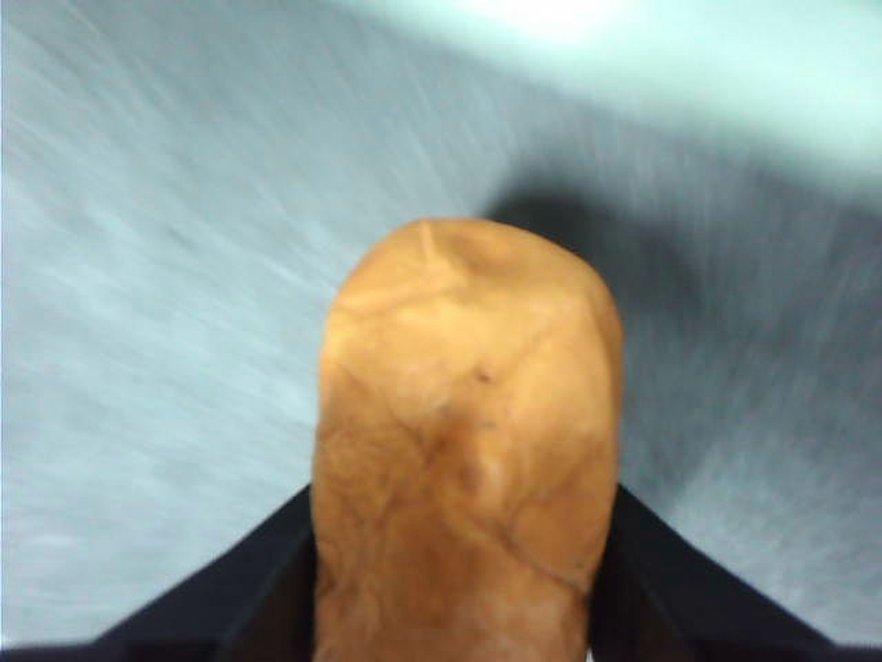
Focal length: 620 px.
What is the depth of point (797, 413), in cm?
14.5
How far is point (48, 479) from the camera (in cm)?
19.7
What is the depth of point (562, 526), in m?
0.079
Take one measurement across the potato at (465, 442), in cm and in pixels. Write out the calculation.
Actual size ≈ 4.3 cm
Edge pixels: (315, 436), (617, 450)
Apparent size = √((617 - 315)² + (450 - 436)²) = 302 px
